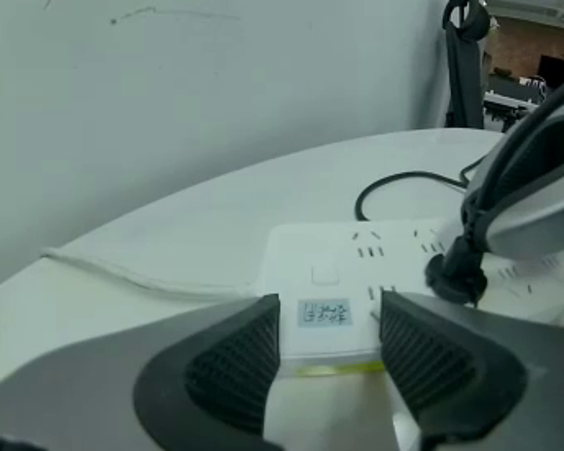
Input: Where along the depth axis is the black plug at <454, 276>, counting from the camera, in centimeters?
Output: About 12 centimeters from the camera.
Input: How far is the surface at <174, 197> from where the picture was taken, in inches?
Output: Roughly 11 inches.
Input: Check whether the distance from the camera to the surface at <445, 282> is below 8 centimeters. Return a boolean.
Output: False
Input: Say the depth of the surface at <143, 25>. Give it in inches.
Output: The surface at <143, 25> sits about 7 inches away.
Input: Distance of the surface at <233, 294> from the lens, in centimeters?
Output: The camera is 17 centimeters from the surface at <233, 294>.
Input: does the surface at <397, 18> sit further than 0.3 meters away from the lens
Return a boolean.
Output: True
